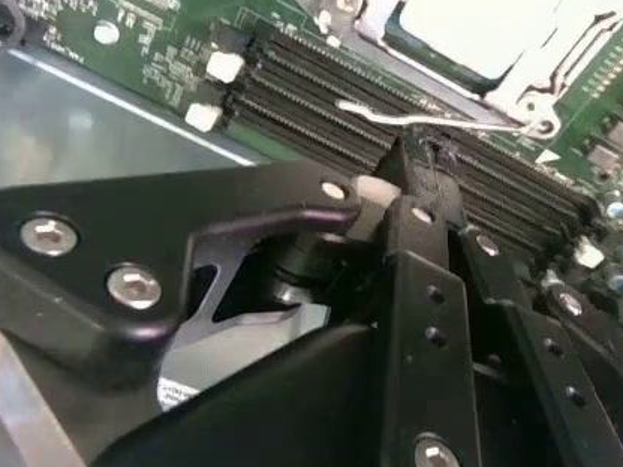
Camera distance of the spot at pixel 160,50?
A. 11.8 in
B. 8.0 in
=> B
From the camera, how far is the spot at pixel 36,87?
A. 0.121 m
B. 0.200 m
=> B
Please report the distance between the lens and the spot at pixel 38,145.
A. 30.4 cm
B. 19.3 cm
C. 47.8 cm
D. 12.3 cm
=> B
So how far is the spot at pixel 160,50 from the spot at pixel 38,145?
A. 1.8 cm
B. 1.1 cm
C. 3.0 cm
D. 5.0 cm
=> D
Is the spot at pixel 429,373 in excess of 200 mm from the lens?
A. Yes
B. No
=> B
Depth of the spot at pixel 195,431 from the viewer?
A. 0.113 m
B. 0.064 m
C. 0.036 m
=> B
